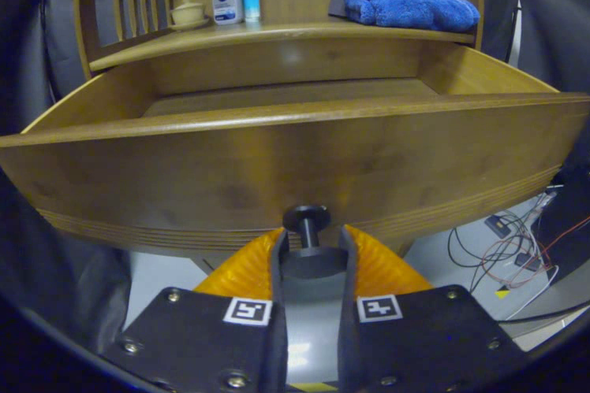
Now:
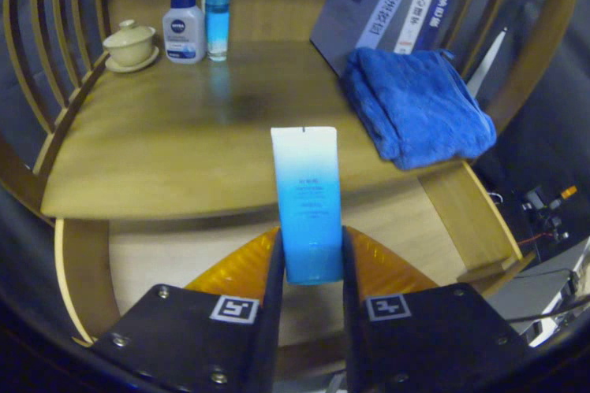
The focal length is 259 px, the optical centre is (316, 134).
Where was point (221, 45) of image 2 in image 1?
[255, 12]
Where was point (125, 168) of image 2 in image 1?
[166, 42]
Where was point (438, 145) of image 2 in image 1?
[406, 3]
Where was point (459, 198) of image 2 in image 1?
[474, 78]
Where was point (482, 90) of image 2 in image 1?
hidden
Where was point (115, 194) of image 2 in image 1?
[152, 47]
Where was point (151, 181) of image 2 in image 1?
[181, 40]
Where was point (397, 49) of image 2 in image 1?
out of view
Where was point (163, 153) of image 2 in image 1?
[196, 36]
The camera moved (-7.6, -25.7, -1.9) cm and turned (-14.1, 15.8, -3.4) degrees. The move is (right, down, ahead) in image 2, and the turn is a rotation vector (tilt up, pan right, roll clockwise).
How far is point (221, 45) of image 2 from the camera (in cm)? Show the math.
Same point in image 1: (255, 12)
Lens distortion: too large to triangulate
Depth ≈ 36.0 cm
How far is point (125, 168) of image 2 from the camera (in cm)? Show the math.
Same point in image 1: (166, 42)
Lens distortion: too large to triangulate
Depth ≈ 20.0 cm
